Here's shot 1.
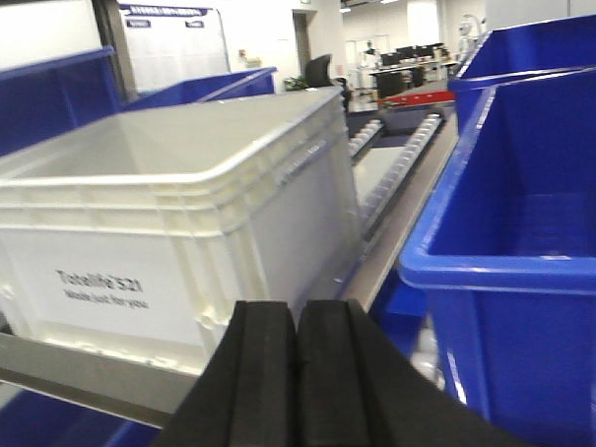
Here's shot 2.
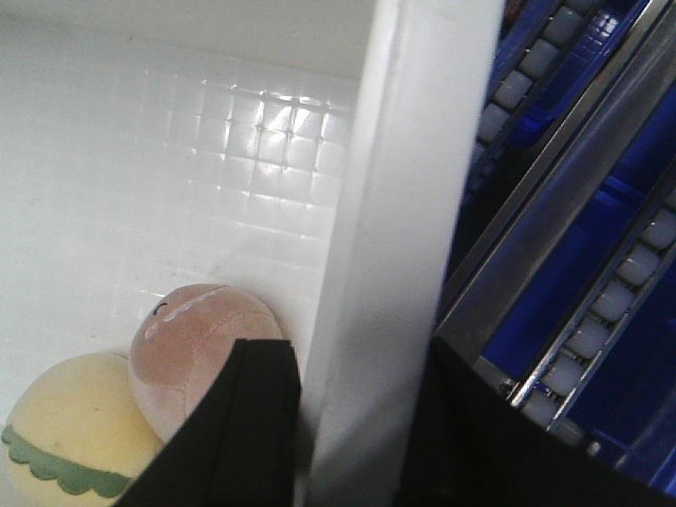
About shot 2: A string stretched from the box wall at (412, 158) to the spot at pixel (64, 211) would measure 283 mm.
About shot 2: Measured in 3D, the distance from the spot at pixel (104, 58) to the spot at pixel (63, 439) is 203 mm.
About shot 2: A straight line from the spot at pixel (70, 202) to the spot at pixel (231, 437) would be 274 mm long.
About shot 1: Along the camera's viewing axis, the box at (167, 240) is 434 mm out.
